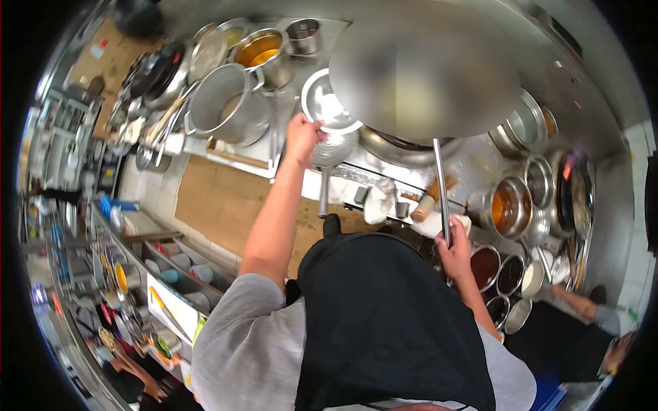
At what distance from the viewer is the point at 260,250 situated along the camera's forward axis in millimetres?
381

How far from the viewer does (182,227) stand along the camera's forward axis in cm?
160.3

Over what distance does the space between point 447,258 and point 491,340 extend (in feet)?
0.81

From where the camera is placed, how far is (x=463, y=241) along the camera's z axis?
16.92 inches

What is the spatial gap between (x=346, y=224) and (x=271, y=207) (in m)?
1.14

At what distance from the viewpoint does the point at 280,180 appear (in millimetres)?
433

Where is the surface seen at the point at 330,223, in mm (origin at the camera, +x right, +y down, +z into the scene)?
(-64, 138, 1435)

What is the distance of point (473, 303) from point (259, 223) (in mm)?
510

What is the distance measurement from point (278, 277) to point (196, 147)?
2.601ft

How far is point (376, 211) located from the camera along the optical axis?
0.67 metres

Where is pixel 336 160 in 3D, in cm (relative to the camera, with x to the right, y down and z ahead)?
(-1.4, -16.3, 80.7)

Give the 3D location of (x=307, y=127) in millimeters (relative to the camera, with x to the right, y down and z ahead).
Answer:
(-72, -171, 453)

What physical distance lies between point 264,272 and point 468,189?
33.44 inches

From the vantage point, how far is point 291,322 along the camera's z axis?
203 mm

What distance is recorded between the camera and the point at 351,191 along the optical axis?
0.75 m

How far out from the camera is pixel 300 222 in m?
1.58

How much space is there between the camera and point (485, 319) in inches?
14.02

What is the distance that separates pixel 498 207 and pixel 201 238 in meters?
2.12
